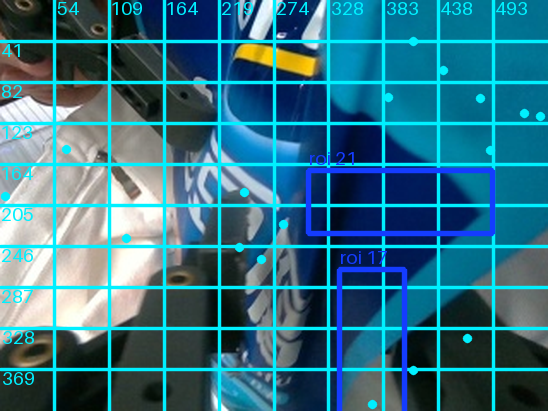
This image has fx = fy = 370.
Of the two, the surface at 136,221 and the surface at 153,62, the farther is the surface at 136,221.
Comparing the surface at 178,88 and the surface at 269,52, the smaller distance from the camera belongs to the surface at 269,52.
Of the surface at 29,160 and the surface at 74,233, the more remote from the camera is the surface at 29,160.
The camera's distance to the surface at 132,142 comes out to 24.4 cm.
